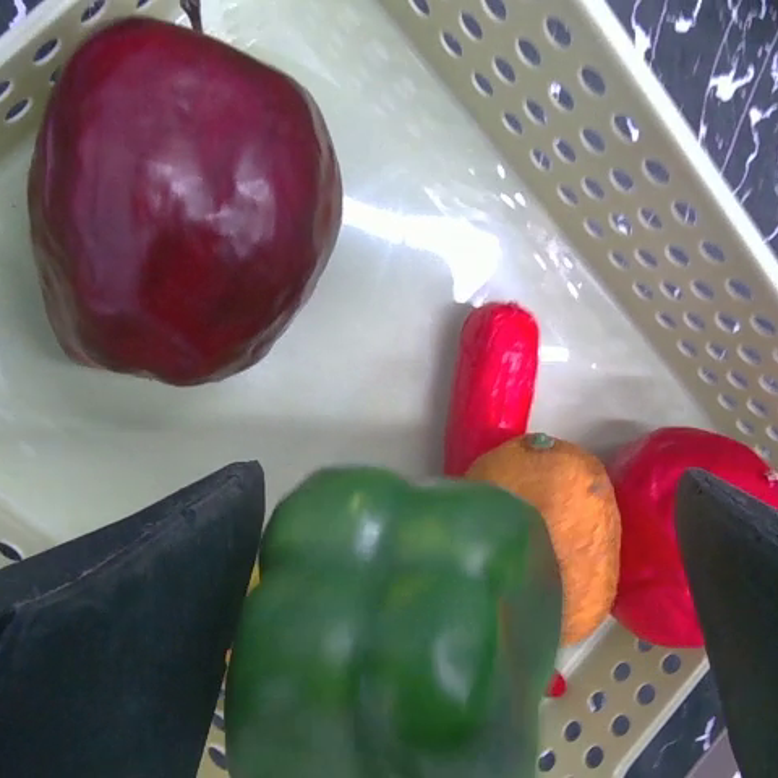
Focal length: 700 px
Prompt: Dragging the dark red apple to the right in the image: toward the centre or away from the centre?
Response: Toward the centre

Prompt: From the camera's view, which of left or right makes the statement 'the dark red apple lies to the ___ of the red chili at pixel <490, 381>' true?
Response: Left

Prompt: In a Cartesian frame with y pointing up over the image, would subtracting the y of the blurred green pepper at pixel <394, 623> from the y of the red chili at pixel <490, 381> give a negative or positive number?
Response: Positive

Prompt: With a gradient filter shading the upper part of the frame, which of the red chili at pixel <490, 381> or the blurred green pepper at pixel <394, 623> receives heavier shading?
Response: The red chili

